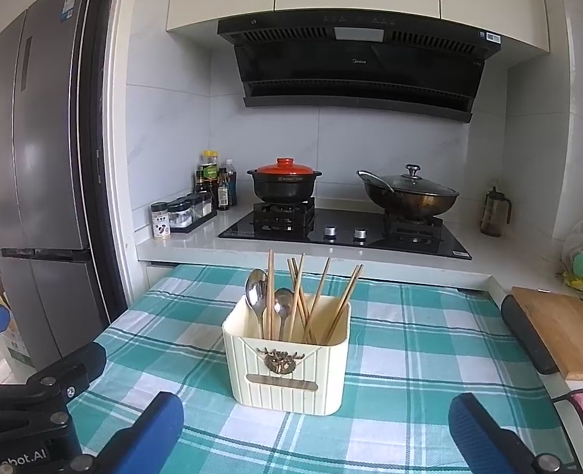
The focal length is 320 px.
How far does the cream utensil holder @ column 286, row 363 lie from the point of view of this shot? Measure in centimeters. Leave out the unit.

37.0

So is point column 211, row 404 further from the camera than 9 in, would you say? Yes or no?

yes

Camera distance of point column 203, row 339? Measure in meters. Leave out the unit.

0.569

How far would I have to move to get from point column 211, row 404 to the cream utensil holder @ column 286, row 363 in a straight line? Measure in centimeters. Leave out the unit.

15.0

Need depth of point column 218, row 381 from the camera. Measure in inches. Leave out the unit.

18.2

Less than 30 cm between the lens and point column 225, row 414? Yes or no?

no

